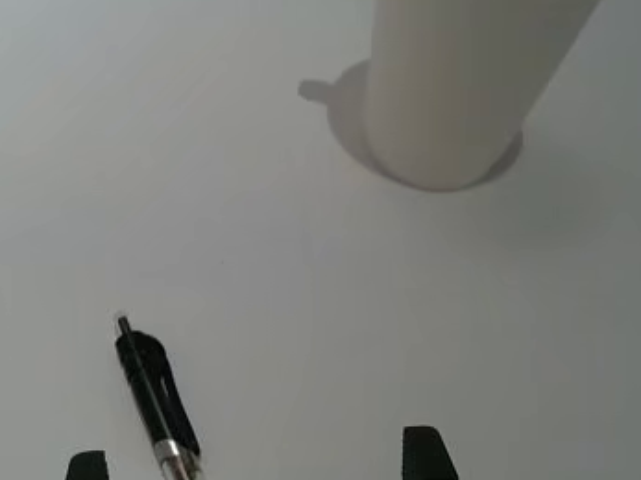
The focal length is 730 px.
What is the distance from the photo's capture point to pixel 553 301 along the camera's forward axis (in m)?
0.30

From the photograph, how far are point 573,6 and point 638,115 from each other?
15.8cm

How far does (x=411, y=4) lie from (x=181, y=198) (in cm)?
12.1

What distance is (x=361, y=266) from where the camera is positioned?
0.30m

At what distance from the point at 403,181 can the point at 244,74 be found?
0.318ft

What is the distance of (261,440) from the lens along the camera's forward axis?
25.2 cm

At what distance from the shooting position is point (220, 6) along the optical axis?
390 millimetres

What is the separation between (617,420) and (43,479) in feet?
0.67

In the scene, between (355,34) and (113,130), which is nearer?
(113,130)

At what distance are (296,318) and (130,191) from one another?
91mm

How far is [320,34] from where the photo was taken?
0.39m

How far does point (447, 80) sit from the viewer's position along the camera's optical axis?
273 mm

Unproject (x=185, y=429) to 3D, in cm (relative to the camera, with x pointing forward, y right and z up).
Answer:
(24.3, -4.6, -6.4)

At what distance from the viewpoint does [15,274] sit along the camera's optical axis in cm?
27.2

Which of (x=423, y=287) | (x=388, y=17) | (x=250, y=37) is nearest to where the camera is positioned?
(x=388, y=17)

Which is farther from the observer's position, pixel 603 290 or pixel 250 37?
pixel 250 37

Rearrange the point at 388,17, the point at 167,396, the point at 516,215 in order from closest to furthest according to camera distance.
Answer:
1. the point at 167,396
2. the point at 388,17
3. the point at 516,215

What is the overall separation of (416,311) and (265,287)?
0.06 m

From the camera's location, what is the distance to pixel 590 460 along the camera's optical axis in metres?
0.27

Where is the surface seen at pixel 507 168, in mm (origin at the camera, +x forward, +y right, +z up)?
(345, 84, 33)

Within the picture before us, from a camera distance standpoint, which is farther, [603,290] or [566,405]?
[603,290]

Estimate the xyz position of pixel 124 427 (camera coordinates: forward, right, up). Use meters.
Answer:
(0.247, -0.068, -0.065)

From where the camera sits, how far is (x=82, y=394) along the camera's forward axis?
251 millimetres
